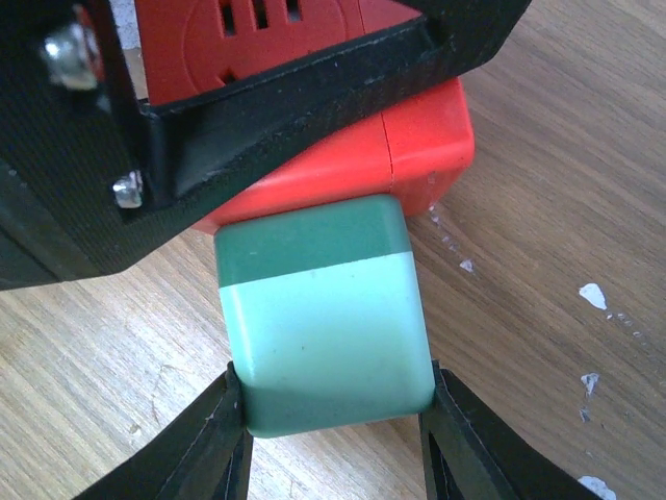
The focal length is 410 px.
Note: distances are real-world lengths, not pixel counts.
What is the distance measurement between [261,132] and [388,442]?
5.2 cm

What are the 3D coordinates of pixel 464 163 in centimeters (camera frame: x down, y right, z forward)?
(-1.8, 2.6, 8.2)

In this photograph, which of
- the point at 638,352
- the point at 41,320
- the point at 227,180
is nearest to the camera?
the point at 227,180

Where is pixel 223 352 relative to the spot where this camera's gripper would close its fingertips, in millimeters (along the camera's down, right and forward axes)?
(0, -37, 38)

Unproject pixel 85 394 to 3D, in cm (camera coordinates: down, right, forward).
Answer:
(4.8, -8.5, 13.7)

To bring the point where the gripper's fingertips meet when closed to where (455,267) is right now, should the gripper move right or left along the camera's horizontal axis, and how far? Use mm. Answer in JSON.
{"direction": "right", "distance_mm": 37}

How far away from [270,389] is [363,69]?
2.42 inches

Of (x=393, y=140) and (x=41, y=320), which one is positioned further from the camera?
(x=41, y=320)

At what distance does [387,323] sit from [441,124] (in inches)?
1.59

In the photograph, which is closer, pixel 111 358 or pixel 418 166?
pixel 418 166

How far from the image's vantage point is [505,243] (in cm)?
12.7

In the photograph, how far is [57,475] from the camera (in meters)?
0.135

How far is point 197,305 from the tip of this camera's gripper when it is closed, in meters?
0.063

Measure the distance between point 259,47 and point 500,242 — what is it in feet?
0.296

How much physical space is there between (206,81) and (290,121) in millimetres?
26

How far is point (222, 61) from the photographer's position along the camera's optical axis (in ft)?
0.256

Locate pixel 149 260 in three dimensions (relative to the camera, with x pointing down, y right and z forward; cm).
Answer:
(0.3, -6.4, 13.9)

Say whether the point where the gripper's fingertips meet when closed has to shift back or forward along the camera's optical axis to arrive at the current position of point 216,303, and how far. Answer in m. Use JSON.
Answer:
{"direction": "forward", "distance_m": 0.039}

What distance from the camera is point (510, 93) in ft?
0.430

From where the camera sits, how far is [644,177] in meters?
0.125

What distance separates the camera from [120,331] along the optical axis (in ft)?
0.452

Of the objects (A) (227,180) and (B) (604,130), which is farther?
(B) (604,130)

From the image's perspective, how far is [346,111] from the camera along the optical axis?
6.8 centimetres

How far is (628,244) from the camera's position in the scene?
12.3cm

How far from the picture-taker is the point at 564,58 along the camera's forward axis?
13.0cm

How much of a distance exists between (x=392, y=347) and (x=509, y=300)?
2.43 inches

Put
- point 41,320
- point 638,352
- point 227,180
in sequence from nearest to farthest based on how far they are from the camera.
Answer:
1. point 227,180
2. point 638,352
3. point 41,320
